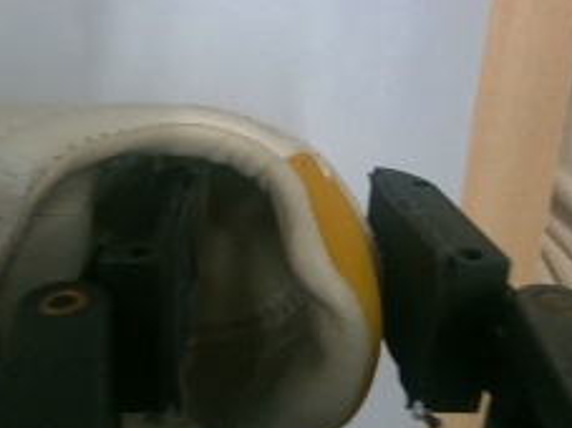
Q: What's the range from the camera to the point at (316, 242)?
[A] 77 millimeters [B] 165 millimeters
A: A
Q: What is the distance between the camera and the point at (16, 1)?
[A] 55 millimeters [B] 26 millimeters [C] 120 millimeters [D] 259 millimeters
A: C
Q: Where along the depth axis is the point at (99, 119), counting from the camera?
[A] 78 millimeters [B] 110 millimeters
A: A
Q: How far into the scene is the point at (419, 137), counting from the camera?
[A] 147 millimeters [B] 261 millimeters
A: A
